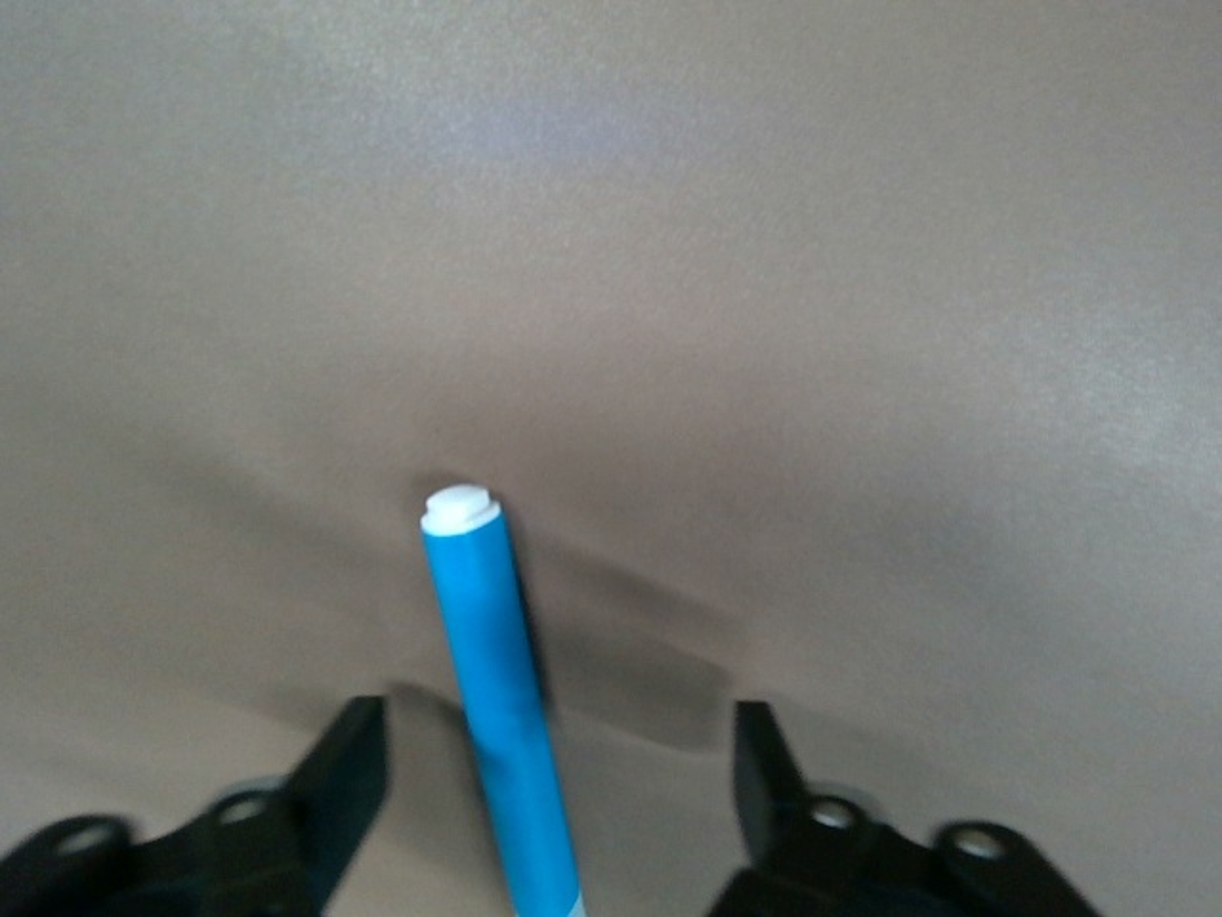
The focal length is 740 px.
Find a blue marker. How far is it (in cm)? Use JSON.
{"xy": [464, 526], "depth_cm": 13.5}
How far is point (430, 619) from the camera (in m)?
0.154
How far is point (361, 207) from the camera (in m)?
0.133
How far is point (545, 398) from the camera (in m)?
0.141
